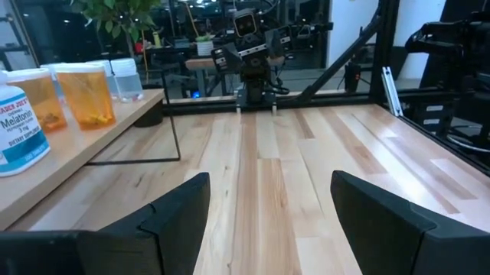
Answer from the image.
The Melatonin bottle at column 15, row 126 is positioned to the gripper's left.
